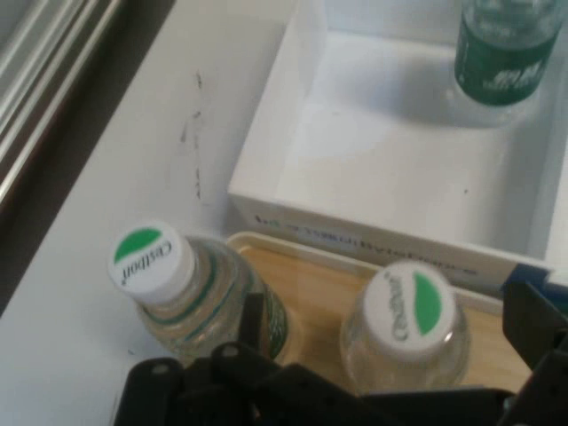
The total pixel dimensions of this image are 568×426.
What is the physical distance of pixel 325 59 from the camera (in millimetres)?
460

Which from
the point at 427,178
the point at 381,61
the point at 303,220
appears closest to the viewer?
the point at 303,220

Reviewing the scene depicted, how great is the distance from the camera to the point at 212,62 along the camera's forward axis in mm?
486

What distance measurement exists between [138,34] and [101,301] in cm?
26.1

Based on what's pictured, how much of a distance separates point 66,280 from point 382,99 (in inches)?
11.50

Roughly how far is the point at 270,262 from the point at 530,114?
0.23 metres

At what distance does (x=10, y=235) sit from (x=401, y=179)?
333 millimetres

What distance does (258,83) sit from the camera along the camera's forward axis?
1.538 feet

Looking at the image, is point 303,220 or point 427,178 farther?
point 427,178

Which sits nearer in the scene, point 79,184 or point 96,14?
point 79,184

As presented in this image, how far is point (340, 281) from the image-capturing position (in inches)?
15.34

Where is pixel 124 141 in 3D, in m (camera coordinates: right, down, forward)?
(-0.140, -0.062, 0.471)

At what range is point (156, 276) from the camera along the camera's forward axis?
0.701 feet

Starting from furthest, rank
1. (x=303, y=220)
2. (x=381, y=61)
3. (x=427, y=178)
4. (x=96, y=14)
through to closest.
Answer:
1. (x=96, y=14)
2. (x=381, y=61)
3. (x=427, y=178)
4. (x=303, y=220)

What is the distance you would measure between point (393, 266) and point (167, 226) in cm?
9.3

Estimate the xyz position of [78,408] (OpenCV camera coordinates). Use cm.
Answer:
(-14.9, 14.3, 39.3)

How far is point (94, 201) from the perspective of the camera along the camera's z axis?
45.4cm

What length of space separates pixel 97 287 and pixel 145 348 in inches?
2.60

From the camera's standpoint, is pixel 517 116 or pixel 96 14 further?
pixel 96 14

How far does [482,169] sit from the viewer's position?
0.40 meters

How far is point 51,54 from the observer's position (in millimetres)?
522

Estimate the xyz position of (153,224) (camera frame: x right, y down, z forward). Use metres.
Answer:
(-0.055, 0.005, 0.223)

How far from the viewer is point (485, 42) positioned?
13.33 inches
